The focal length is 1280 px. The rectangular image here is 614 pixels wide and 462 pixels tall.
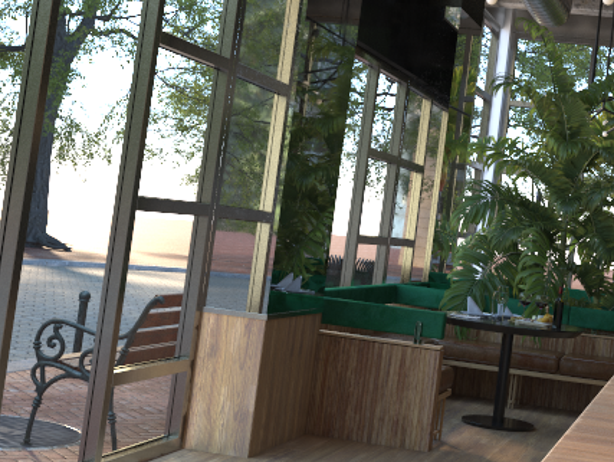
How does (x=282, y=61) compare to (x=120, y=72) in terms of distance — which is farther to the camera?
(x=282, y=61)

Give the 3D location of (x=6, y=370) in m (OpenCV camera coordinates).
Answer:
(-1.19, 0.55, 5.43)

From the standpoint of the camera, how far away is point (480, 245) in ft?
35.7

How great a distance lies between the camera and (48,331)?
5821 millimetres

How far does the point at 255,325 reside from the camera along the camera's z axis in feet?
23.5

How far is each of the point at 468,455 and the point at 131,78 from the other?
3.24 meters

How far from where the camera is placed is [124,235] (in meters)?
6.28

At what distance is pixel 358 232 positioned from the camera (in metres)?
10.1

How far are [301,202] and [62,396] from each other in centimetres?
200

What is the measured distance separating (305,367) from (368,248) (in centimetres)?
286

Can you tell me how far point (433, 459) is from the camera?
7.63 metres

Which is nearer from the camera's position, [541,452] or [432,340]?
[541,452]

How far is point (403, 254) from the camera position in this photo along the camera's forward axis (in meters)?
11.0

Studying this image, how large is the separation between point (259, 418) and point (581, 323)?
4044 millimetres

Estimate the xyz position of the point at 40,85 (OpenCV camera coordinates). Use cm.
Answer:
(-107, -59, 535)

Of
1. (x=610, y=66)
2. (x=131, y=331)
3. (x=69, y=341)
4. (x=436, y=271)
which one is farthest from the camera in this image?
(x=610, y=66)

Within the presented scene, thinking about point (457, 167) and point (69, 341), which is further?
point (457, 167)

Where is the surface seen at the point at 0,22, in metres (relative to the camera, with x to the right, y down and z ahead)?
(-1.18, -0.81, 5.13)

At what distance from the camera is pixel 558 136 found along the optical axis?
10796 mm

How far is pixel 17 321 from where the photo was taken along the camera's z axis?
18.3 feet

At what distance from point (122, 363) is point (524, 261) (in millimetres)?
4617

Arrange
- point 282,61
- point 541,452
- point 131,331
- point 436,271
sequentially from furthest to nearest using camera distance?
point 436,271
point 541,452
point 282,61
point 131,331

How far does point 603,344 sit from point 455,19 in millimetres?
3055
